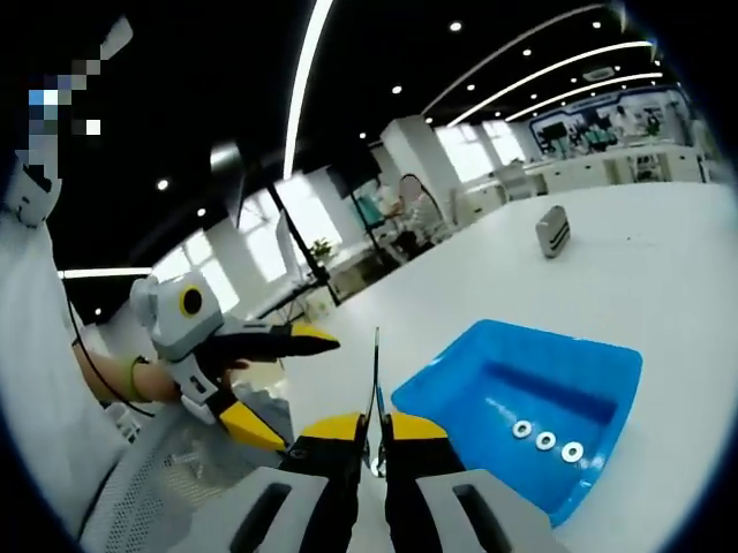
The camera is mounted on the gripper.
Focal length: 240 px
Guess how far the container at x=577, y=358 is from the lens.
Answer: 0.4 ft
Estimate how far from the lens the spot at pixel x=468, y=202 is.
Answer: 10.2 ft
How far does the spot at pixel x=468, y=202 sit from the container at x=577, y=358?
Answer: 11.5 ft
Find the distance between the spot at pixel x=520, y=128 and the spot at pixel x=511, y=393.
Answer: 24.6 ft
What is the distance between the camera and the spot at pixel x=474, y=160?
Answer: 14.5 ft
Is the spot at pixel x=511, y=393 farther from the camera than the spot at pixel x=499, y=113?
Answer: no
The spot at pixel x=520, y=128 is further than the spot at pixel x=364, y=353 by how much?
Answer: 13.7 ft
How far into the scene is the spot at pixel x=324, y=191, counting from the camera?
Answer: 13.4 ft
